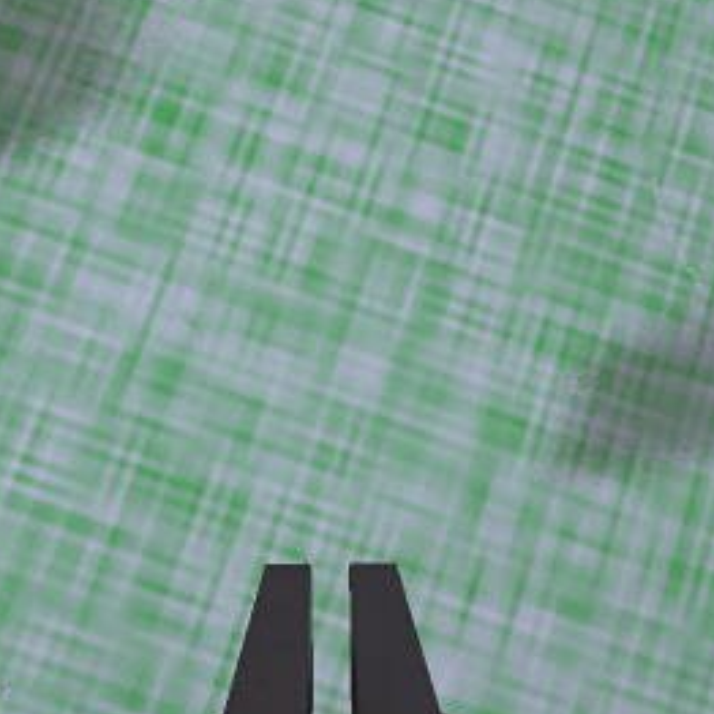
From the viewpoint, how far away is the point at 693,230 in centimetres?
16.8

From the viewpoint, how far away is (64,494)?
156mm

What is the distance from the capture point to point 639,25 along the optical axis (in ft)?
0.555

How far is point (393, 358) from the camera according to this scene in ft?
0.531

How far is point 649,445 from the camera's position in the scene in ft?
0.541
